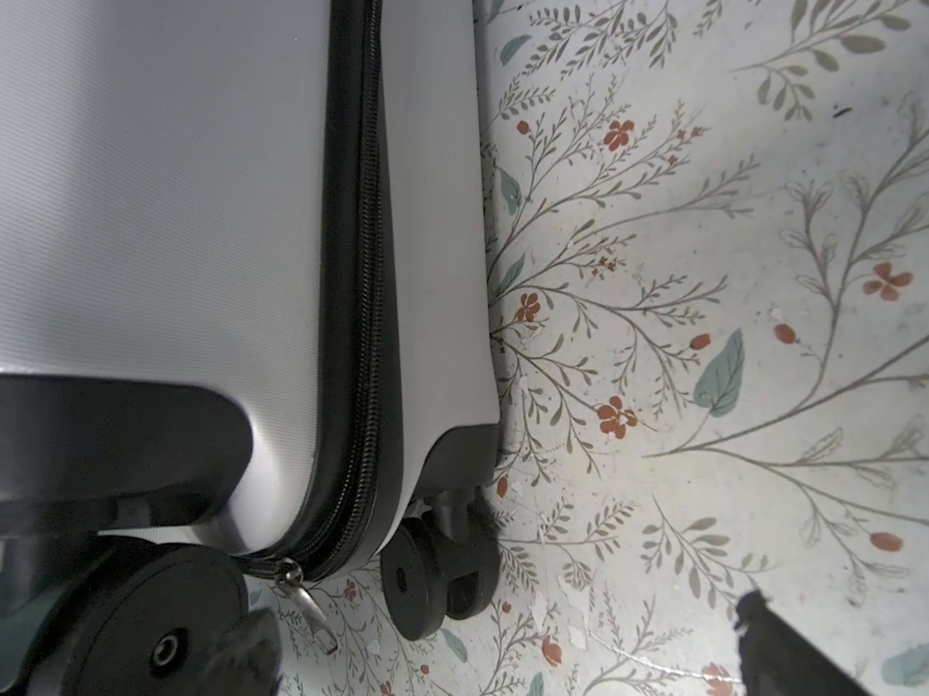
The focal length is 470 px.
(1) Is there more horizontal room between the luggage and the left edge of the photo than between it and the right edge?
(A) yes (B) no
Solution: B
(2) Compared with panning left, does panning the camera right carry less or more chance of the luggage blocking the middle of the view?
(A) less (B) more
Solution: A
